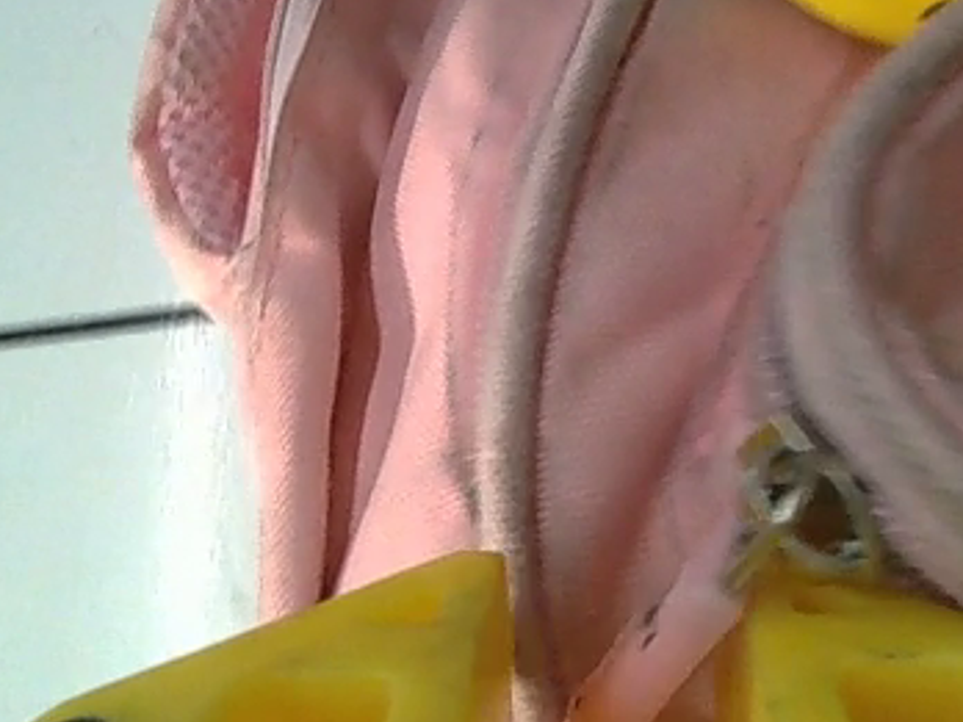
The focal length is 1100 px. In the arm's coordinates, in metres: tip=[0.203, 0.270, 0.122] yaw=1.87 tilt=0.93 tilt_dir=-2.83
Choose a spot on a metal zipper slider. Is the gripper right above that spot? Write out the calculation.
Metal zipper slider: pixel (803, 502)
Going straight down, the gripper lands at: (605, 608)
Error right in the image ≈ 0.015 m
Error up in the image ≈ 0.005 m
Image right, in the arm's axes = (cos(yaw), sin(yaw)) = (cos(1.87), sin(1.87)) = (-0.295, 0.956)
Image up, in the arm's axes = (-sin(yaw), cos(yaw)) = (-0.956, -0.295)
Move = error right × image right + error up × image up = 0.015 × (-0.295, 0.956) + 0.005 × (-0.956, -0.295) = (-0.009, 0.013) m
New position = tip + move = (0.203, 0.270) + (-0.009, 0.013) = (0.194, 0.283) m
Distance to move = √((-0.009)² + 0.013²) = 0.016 m
Lined up (within 0.02 m)? 0.016 < 0.02, so yes
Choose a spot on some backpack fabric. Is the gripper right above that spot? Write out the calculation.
Backpack fabric: pixel (612, 219)
Going straight down, the gripper lands at: (605, 608)
Error right in the image ≈ 0.002 m
Error up in the image ≈ 0.037 m
Image right, in the arm's axes = (cos(yaw), sin(yaw)) = (cos(1.87), sin(1.87)) = (-0.295, 0.956)
Image up, in the arm's axes = (-sin(yaw), cos(yaw)) = (-0.956, -0.295)
Move = error right × image right + error up × image up = 0.002 × (-0.295, 0.956) + 0.037 × (-0.956, -0.295) = (-0.036, -0.009) m
New position = tip + move = (0.203, 0.270) + (-0.036, -0.009) = (0.167, 0.261) m
Distance to move = √((-0.036)² + (-0.009)²) = 0.037 m
Lined up (within 0.02 m)? 0.037 ≥ 0.02, so no
